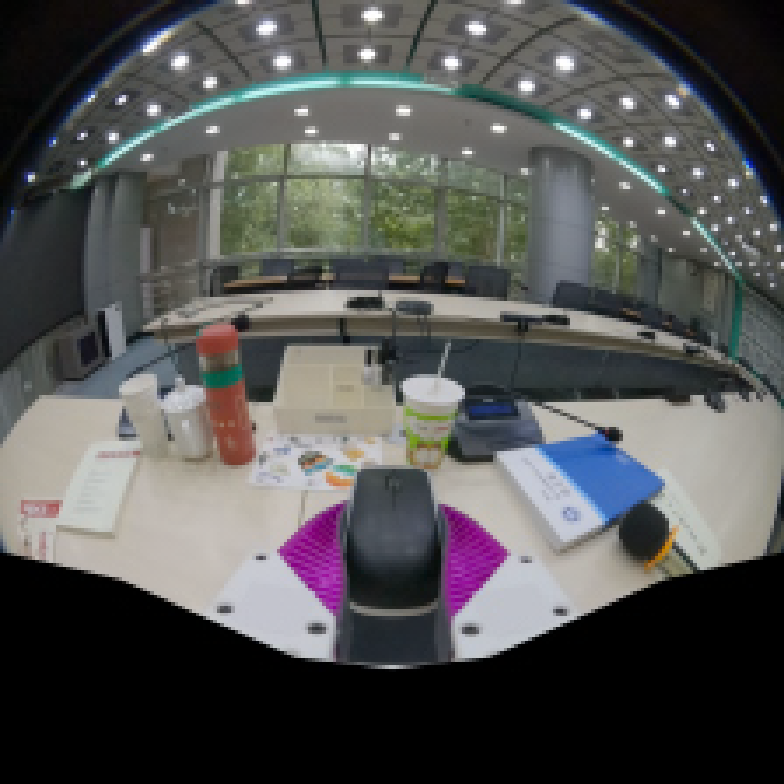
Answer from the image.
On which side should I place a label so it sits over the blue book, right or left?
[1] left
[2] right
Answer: [2] right
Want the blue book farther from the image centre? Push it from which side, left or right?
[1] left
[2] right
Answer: [1] left
